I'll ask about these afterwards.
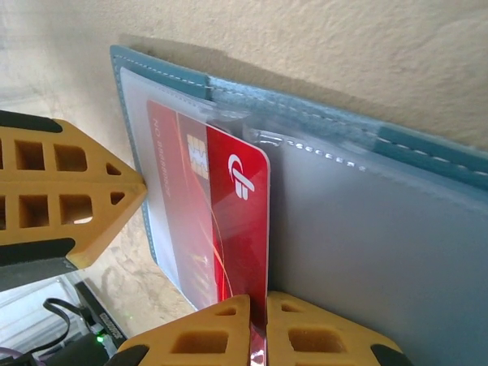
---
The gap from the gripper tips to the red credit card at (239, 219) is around 3cm.
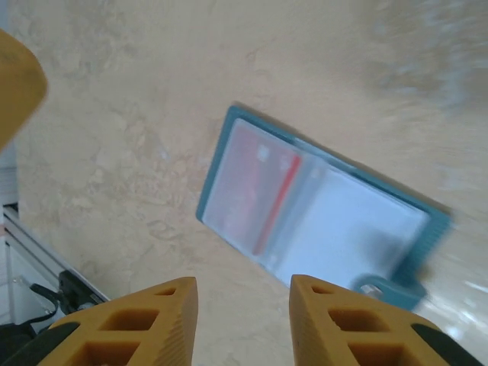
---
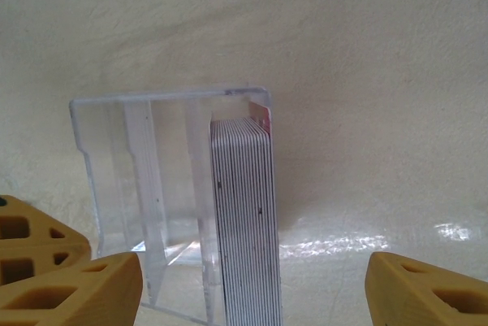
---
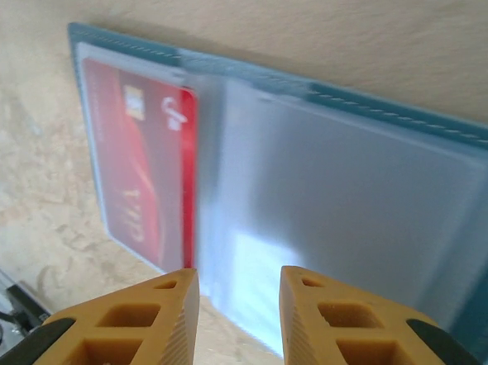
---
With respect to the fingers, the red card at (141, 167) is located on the left.
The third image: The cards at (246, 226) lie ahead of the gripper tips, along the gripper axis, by 1cm.
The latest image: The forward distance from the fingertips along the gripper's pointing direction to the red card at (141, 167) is 4cm.
